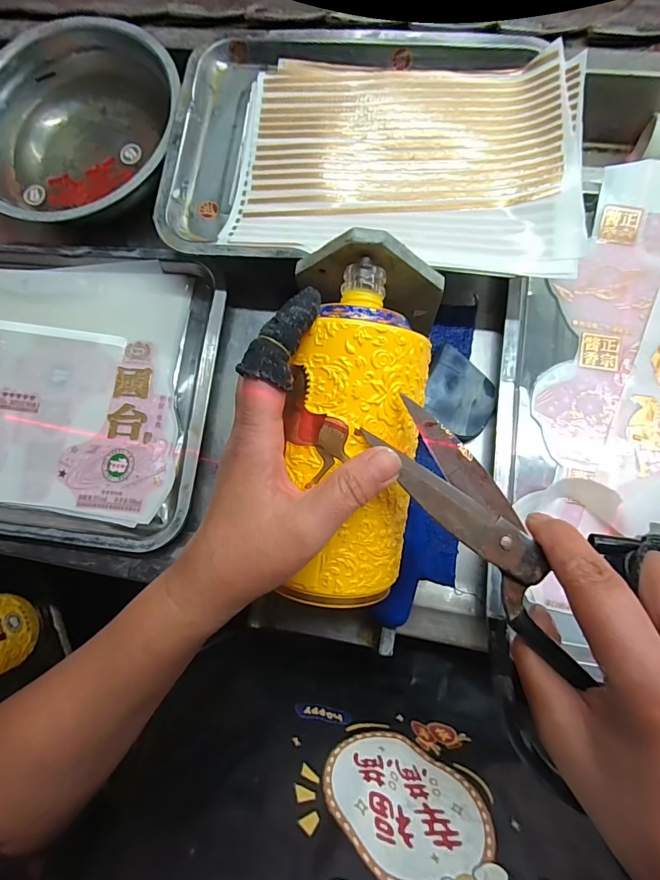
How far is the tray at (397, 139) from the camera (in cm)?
32.6
